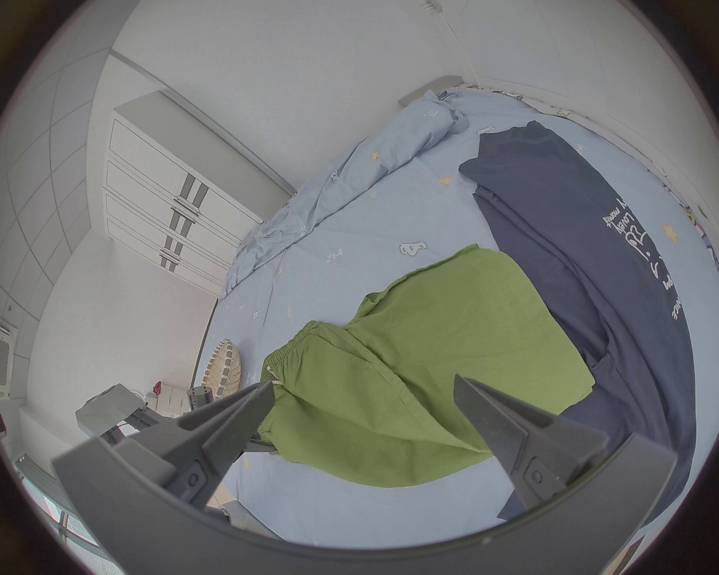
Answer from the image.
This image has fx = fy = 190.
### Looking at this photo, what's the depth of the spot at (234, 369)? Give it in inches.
19.2 in

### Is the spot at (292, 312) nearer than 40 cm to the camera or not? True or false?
false

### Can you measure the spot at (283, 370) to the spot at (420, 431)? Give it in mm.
291 mm

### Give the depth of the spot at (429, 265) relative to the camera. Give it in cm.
28.7 cm

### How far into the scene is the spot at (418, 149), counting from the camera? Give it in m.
0.482 m

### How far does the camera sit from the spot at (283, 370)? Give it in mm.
364 mm

